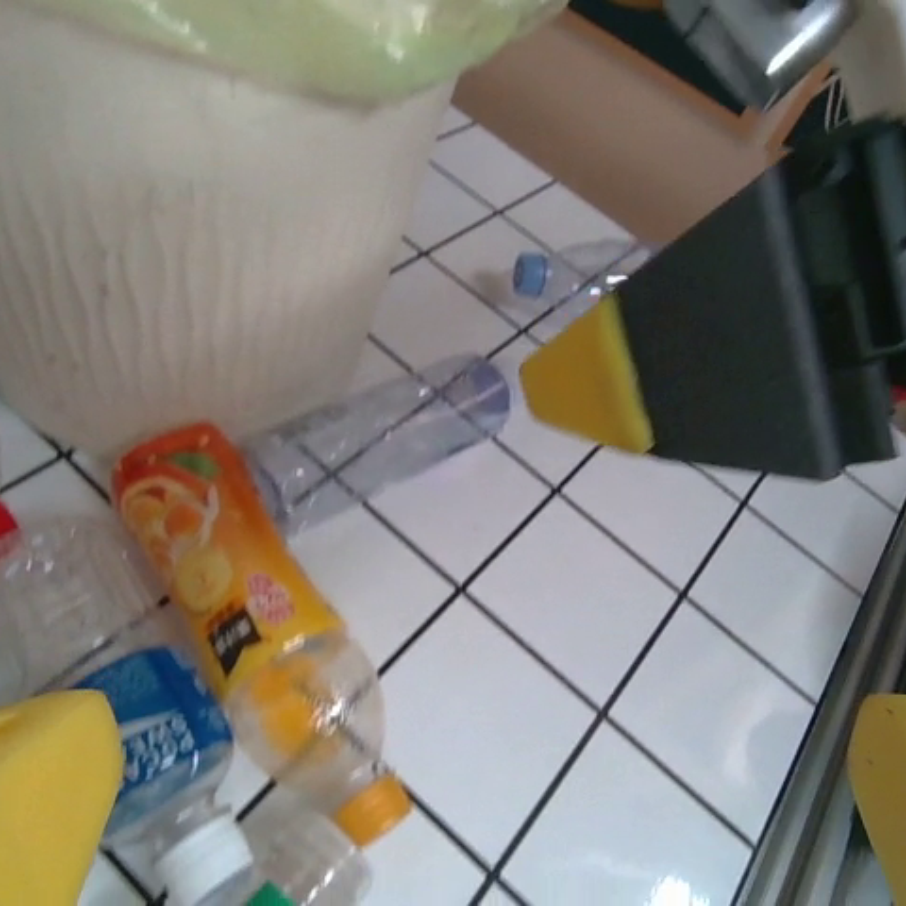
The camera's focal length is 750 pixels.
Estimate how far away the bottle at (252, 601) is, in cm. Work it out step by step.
True size ≈ 20.1 cm
Opposite edges: (165, 434), (375, 838)
Apparent size = √((375 − 165)² + (838 − 434)²) = 455 px
Distance = focal length × true size / apparent size = 750 × 20.1 / 455 = 33.1 cm
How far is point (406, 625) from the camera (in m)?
0.392
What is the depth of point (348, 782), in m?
0.303
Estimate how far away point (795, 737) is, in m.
0.420
